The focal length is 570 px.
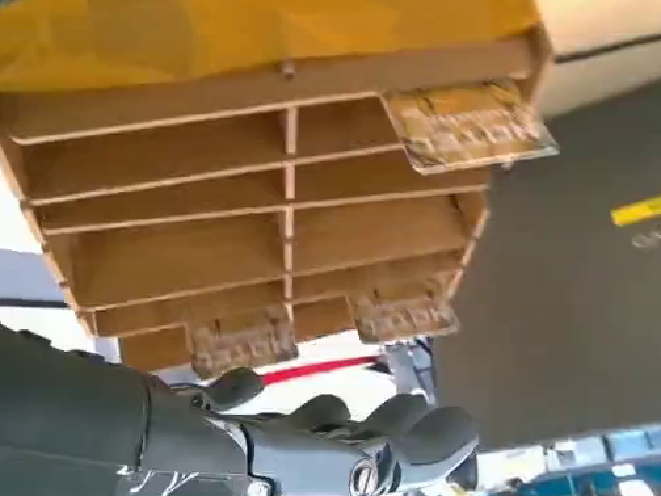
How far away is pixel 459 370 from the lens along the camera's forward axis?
0.394 metres

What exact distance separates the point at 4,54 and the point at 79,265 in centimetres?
11.2

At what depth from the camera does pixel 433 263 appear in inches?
12.64

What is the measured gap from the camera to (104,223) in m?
0.225

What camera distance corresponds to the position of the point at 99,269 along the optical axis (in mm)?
272

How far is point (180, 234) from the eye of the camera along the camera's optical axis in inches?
11.03

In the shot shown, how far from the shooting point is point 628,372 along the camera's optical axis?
34.5 centimetres

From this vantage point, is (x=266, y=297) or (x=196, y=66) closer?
(x=196, y=66)

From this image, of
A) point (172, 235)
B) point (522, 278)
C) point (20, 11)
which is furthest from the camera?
point (522, 278)

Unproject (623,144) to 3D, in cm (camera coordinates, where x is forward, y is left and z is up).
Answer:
(41.7, -21.4, 7.5)

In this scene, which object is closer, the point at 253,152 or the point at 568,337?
the point at 253,152

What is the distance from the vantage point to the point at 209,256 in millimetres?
278

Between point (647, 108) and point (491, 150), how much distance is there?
0.297 metres

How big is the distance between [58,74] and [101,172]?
3.8cm

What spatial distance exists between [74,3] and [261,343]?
0.569 feet

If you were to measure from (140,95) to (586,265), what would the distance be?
12.35 inches

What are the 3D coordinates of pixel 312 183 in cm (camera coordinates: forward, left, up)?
(24.5, 0.8, 2.8)

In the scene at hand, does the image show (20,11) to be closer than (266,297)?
Yes

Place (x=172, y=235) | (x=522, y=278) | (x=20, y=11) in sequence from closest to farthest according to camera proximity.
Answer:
(x=20, y=11) < (x=172, y=235) < (x=522, y=278)

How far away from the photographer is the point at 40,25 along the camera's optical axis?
18.9 cm

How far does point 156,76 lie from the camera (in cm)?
19.7

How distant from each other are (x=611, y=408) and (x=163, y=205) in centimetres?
28.6

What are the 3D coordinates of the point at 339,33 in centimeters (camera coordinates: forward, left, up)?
(20.9, -0.3, 7.8)
